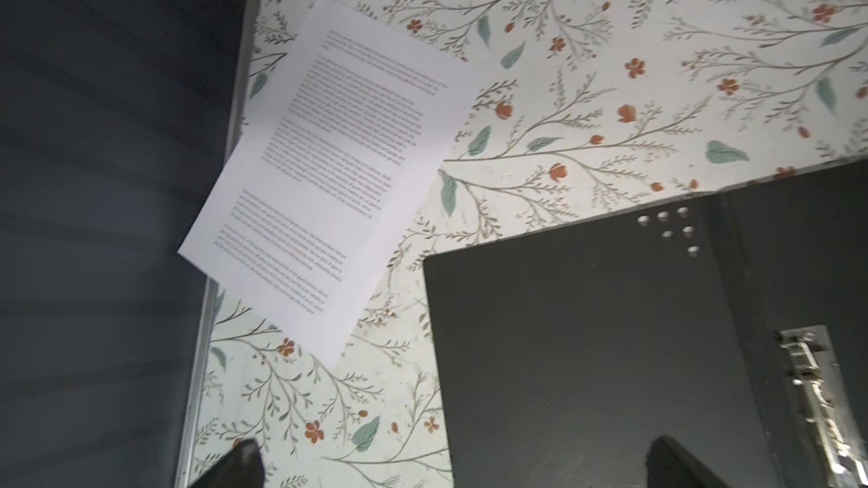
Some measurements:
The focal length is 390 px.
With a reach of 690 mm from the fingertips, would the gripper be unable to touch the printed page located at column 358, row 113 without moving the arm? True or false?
False
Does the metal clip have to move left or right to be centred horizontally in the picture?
Left
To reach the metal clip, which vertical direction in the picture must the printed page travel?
Down
